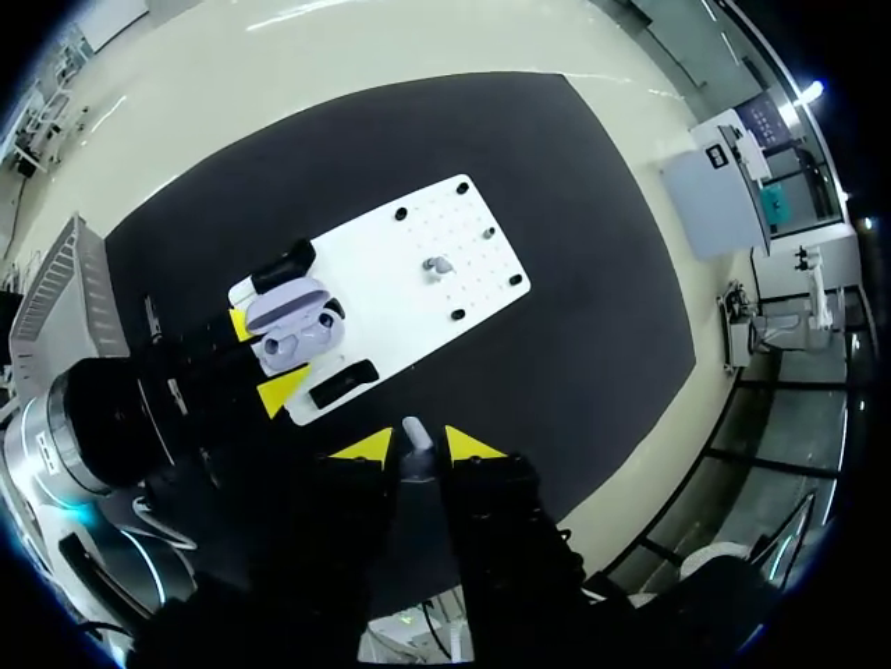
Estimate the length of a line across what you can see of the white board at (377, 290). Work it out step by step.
Actual size ≈ 15.6 cm
Edges: (341, 226), (417, 360)
Apparent size = √((417 - 341)² + (360 - 226)²) = 154 px
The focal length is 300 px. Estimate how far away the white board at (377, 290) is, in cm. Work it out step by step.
Depth = focal length · actual size / apparent size = 300 · 15.6 / 154 = 30.4 cm
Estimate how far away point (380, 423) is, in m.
0.28
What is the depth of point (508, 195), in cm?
33.5
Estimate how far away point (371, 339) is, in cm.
28.1
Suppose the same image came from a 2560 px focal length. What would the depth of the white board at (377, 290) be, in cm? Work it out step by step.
Depth = focal length · actual size / apparent size = 2560 · 15.6 / 154 = 259.3 cm
